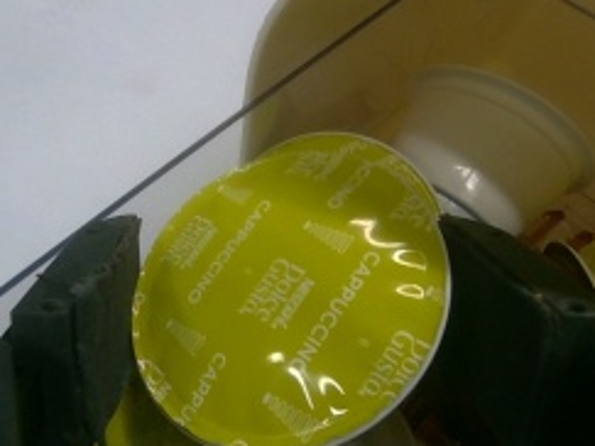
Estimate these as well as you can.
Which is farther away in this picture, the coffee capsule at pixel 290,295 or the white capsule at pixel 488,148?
white capsule
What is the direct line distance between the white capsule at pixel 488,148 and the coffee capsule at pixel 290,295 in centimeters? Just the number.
7.2
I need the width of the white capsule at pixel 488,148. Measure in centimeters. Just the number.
3.0
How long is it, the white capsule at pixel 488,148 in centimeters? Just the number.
4.4
